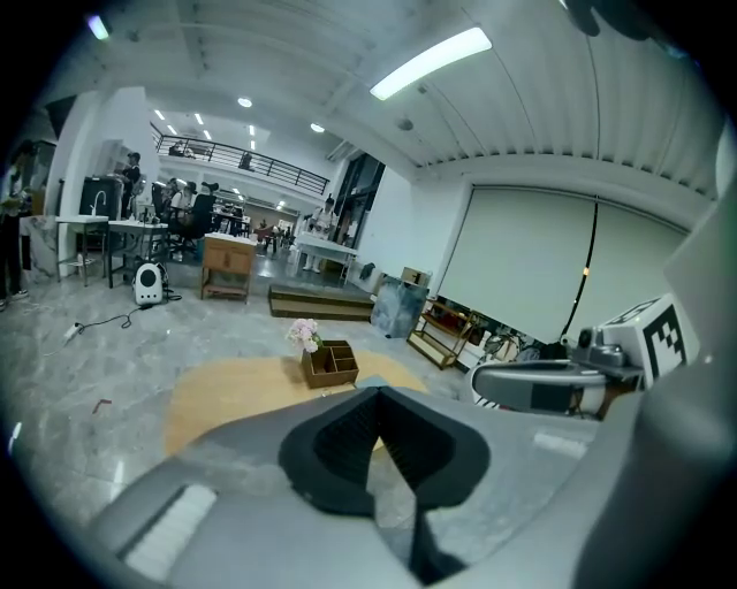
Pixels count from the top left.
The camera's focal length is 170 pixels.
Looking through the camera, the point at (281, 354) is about 1.28 meters away.
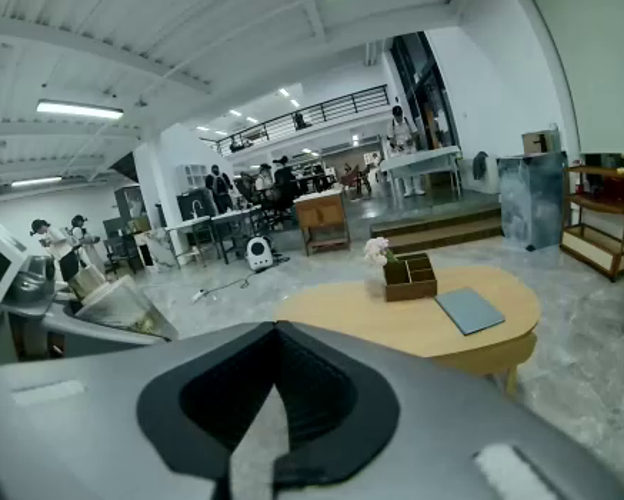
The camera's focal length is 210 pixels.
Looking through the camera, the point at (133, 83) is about 1.60 meters away.
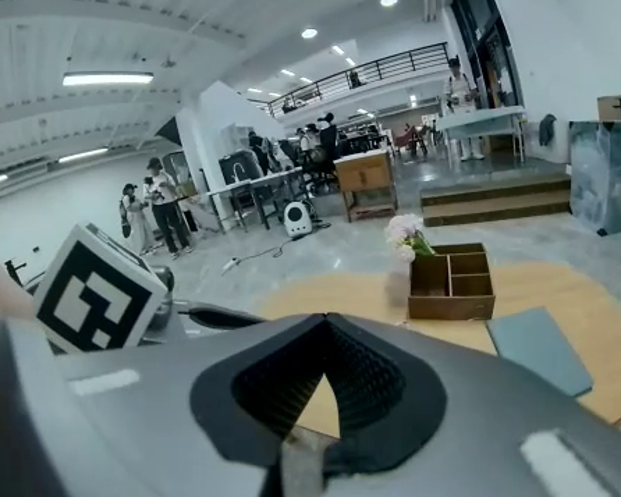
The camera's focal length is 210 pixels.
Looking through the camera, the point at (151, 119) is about 3.41 meters away.
